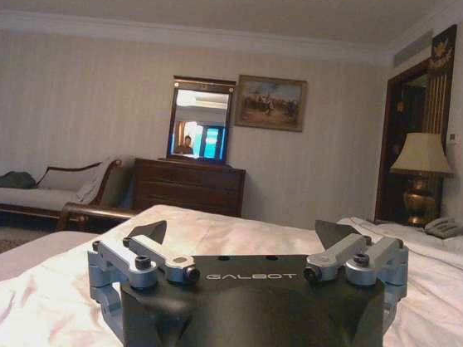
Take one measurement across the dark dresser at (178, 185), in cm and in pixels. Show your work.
Physical size ≈ 111.2 cm
Edge pixels: (134, 183), (242, 190)
Size in the image = √((242 − 134)² + (190 − 183)²) = 108 px
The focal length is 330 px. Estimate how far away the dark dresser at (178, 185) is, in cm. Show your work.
Depth = focal length × physical size / size in the image = 330 × 111.2 / 108 = 339.8 cm
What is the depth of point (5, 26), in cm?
398.3
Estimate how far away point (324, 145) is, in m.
3.797
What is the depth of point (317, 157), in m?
3.793
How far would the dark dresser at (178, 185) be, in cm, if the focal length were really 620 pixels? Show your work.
Depth = focal length × physical size / size in the image = 620 × 111.2 / 108 = 638.4 cm
